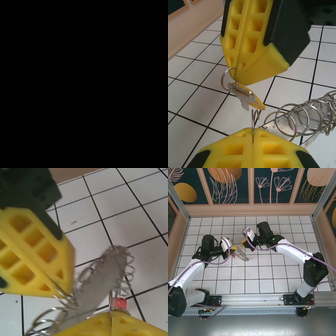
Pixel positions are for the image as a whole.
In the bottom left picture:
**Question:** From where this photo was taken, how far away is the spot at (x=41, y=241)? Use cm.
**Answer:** 11.5

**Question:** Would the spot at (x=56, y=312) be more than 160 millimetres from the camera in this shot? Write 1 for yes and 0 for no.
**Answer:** 1

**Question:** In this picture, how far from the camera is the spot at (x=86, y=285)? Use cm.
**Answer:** 12.1

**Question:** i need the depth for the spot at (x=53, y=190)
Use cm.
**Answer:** 16.2

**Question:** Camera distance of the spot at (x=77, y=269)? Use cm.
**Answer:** 37.0

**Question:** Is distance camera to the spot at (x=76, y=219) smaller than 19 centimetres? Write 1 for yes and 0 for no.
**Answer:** 0

